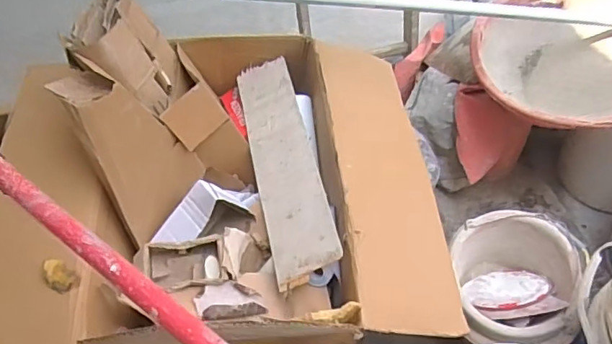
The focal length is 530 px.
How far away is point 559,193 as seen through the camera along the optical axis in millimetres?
1394

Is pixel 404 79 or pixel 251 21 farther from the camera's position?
pixel 251 21

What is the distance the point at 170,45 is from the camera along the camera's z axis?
3.713ft

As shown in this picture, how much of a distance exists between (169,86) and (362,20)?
1.043 metres

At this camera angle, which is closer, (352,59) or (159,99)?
(159,99)

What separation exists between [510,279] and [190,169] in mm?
706

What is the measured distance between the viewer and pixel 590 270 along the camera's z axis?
92.4 centimetres

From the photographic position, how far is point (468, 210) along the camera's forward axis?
1.353 meters

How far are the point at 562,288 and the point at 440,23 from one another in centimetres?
80.3

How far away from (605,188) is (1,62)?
1.974 m

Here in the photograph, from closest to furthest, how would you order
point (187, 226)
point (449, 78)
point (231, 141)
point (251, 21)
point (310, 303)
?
1. point (310, 303)
2. point (187, 226)
3. point (231, 141)
4. point (449, 78)
5. point (251, 21)

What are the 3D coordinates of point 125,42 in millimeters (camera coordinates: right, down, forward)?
(-316, -226, 924)

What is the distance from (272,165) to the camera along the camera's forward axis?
40.63 inches

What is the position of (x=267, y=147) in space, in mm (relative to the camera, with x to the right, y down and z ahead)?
(-77, -49, 1063)

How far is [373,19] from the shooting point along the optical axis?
6.179 ft

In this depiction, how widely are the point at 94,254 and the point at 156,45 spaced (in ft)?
2.054

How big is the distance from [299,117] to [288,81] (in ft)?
0.397

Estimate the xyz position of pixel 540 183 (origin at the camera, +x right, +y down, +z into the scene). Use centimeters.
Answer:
(63.3, 3.1, 143.3)

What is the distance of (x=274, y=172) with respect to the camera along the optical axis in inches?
40.26

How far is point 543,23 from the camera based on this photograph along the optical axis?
128.0cm

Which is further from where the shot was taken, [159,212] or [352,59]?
[352,59]

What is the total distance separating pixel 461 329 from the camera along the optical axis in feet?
2.856

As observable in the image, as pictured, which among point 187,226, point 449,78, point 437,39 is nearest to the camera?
point 187,226
